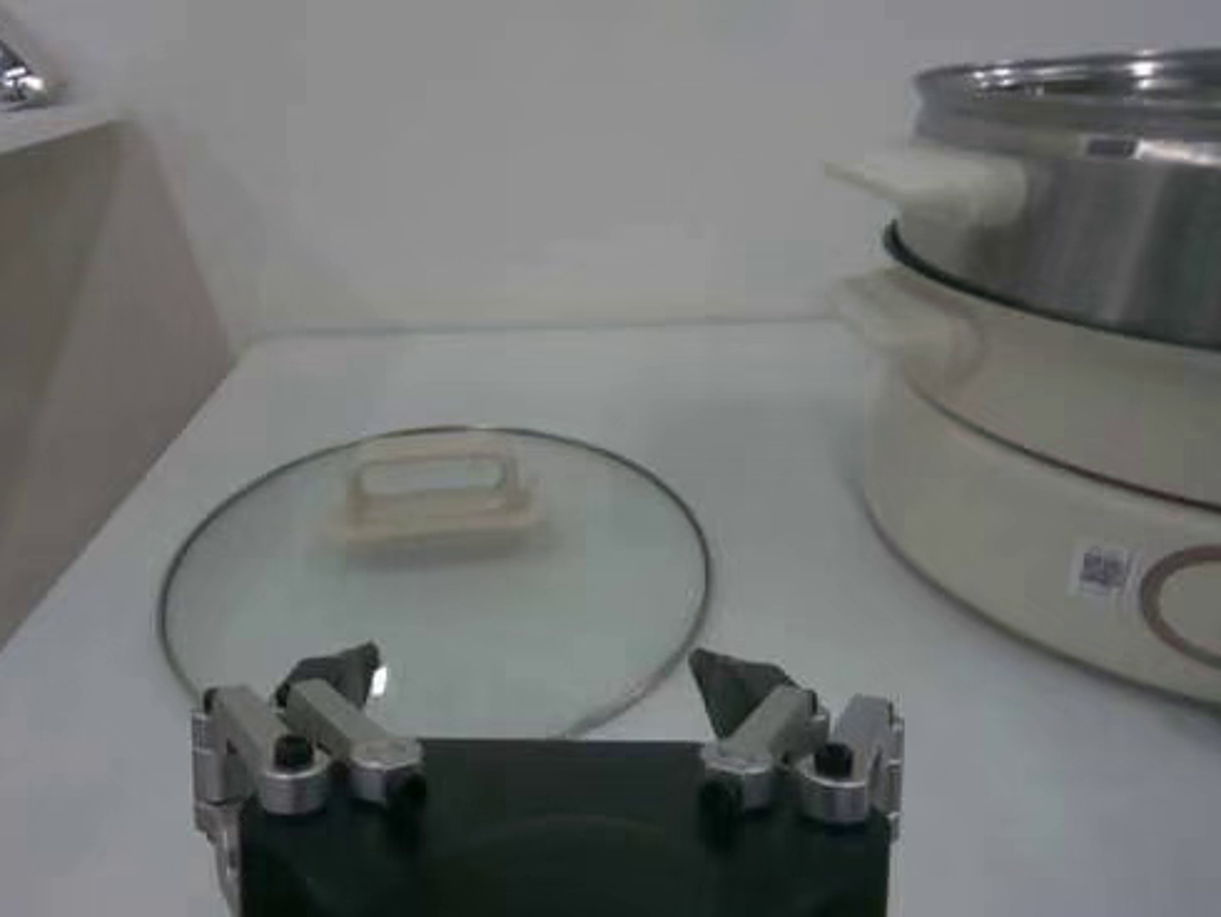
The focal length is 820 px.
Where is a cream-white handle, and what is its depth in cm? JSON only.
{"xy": [950, 185], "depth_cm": 30.3}
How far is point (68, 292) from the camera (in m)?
0.72
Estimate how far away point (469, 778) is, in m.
0.15
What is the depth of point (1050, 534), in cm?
32.9
